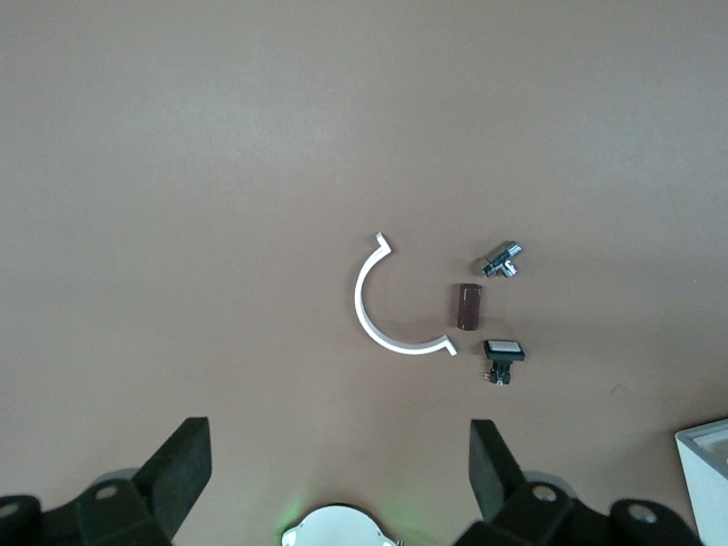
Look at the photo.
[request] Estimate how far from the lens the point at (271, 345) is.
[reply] roughly 65.9 cm
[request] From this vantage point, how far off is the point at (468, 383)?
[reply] roughly 65.3 cm
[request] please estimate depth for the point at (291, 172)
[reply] roughly 60.2 cm
